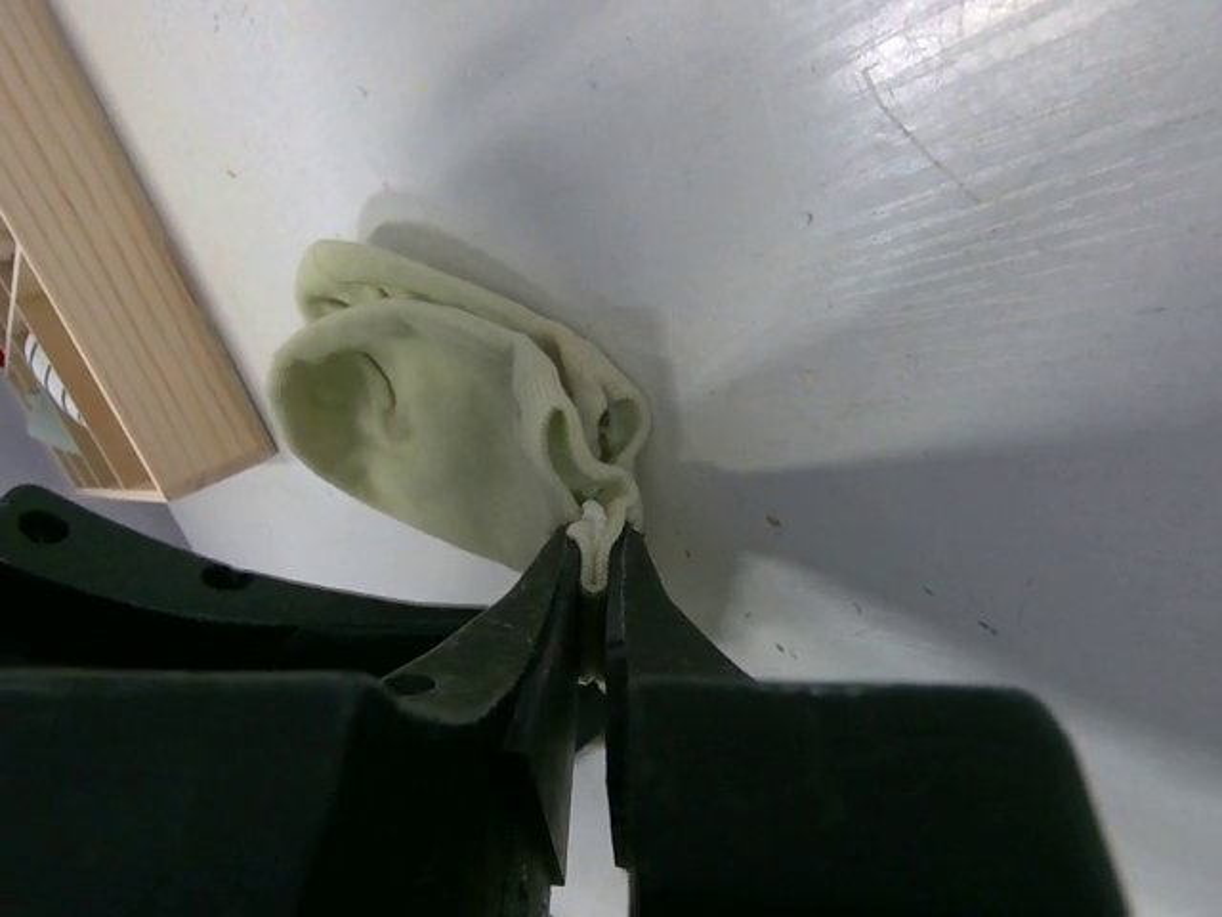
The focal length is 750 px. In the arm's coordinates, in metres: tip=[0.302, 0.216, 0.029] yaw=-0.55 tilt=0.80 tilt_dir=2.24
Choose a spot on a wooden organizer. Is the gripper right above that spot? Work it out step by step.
Wooden organizer: at (96, 287)
Spot straight below the gripper: (663, 504)
Gap right in the image ≈ -0.266 m
Gap up in the image ≈ -0.016 m, ignoring height (the point only appears above the landing spot because of the viewpoint)
Image right, in the arm's axes = (cos(yaw), sin(yaw)) = (cos(-0.55), sin(-0.55)) = (0.853, -0.523)
Image up, in the arm's axes = (-sin(yaw), cos(yaw)) = (0.523, 0.853)
Move = gap right × image right + gap up × image up = -0.266 × (0.853, -0.523) + (-0.016) × (0.523, 0.853) = (-0.235, 0.125) m
Target = tip + move = (0.302, 0.216) + (-0.235, 0.125) = (0.067, 0.341) m
Distance to move = √((-0.235)² + 0.125²) = 0.266 m
Lined up (within 0.02 m)? 0.266 ≥ 0.02, so no
